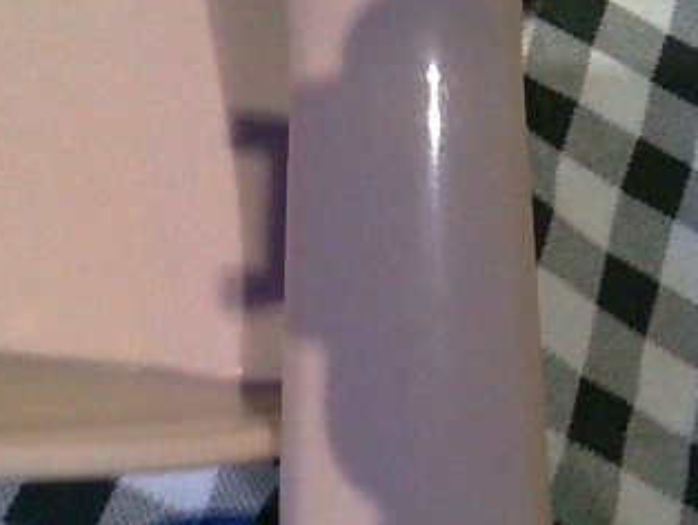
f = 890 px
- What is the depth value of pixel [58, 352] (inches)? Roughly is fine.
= 5
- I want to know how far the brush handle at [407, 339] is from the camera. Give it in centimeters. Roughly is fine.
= 8
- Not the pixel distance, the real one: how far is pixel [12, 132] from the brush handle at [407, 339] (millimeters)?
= 73
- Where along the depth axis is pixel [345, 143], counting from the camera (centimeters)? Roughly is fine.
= 8
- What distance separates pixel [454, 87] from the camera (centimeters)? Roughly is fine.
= 9
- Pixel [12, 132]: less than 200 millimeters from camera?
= Yes.
